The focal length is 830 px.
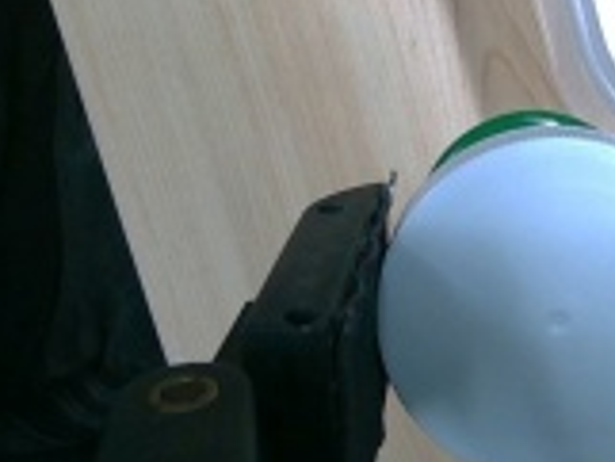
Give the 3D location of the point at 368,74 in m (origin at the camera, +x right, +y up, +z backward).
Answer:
(0.021, 0.052, -0.276)

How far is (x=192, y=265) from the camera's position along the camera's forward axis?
291 millimetres

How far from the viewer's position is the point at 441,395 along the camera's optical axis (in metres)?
0.086

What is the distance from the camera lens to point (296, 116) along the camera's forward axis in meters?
0.281

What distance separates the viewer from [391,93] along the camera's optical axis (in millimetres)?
275

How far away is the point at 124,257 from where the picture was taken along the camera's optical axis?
0.374 meters

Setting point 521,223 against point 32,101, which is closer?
point 521,223

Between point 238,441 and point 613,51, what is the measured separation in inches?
9.17

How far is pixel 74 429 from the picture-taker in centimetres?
43.9

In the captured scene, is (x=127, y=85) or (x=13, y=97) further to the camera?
(x=13, y=97)

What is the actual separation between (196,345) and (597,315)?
0.735 feet

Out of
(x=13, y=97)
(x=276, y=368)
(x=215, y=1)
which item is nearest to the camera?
(x=276, y=368)

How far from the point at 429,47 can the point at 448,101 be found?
0.019 metres

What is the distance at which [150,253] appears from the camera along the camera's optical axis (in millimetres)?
294

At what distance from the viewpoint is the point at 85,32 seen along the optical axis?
293 mm

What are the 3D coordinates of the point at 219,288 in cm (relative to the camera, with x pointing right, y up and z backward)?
(-2.8, -1.9, -29.0)

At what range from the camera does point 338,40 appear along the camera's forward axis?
0.277m

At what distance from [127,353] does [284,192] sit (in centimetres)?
14.9

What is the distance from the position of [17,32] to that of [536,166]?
32.8 cm

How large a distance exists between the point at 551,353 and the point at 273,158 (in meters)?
0.208

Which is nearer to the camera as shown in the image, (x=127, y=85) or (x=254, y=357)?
(x=254, y=357)

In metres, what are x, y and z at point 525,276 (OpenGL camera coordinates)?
(0.022, -0.005, -0.082)

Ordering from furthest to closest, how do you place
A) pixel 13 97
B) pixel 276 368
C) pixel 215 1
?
pixel 13 97 > pixel 215 1 > pixel 276 368
